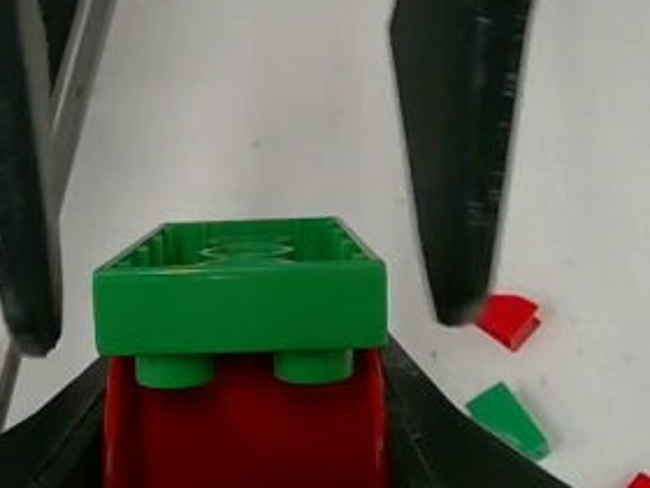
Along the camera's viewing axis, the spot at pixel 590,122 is 18 inches out.
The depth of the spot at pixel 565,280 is 16 inches.
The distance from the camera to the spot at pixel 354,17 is 21 inches.
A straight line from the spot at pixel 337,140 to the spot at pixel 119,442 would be 16 inches long.
